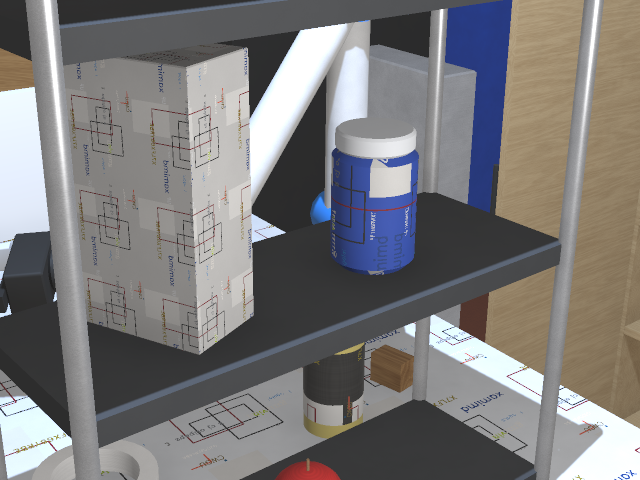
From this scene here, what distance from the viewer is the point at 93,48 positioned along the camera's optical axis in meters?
0.491

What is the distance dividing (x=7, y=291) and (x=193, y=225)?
0.428 m

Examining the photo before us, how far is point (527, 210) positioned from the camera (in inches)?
65.03

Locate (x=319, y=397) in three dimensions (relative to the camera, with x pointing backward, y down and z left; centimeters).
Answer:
(-94.9, 14.9, 0.0)

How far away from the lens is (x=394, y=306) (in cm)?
69.7

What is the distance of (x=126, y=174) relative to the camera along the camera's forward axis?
609mm

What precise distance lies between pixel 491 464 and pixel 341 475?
13.6 cm

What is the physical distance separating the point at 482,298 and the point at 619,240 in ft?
2.578

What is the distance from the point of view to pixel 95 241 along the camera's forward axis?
642 millimetres

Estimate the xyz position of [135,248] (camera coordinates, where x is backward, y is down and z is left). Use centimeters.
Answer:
(-62.6, 0.5, 11.5)

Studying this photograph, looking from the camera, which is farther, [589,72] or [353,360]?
[353,360]

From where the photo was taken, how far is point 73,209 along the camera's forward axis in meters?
0.504

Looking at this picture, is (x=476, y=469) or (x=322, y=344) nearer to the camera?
(x=322, y=344)

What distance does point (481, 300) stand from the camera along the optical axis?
2.607 meters

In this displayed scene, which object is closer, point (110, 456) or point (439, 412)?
point (110, 456)

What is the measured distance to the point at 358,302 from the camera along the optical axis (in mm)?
702

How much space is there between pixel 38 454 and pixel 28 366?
352 mm
